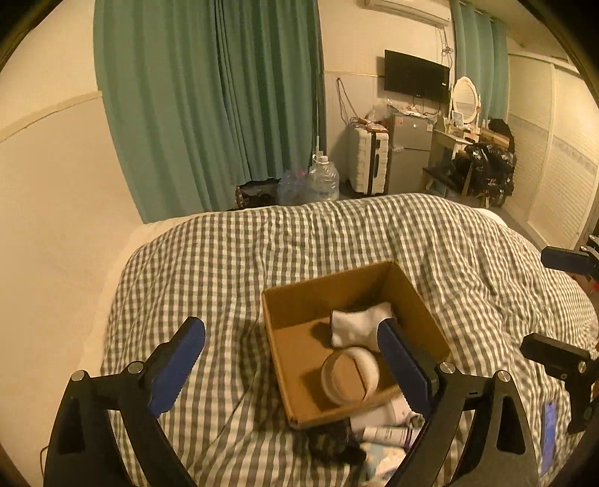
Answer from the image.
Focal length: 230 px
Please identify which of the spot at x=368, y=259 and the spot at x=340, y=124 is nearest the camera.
spot at x=368, y=259
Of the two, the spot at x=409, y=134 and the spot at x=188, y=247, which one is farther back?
spot at x=409, y=134
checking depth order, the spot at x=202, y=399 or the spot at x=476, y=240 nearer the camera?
spot at x=202, y=399
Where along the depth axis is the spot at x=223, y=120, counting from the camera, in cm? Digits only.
173.6
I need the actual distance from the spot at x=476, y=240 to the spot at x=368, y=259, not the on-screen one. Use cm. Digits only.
28.5
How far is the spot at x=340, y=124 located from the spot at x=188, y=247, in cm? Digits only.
200.2
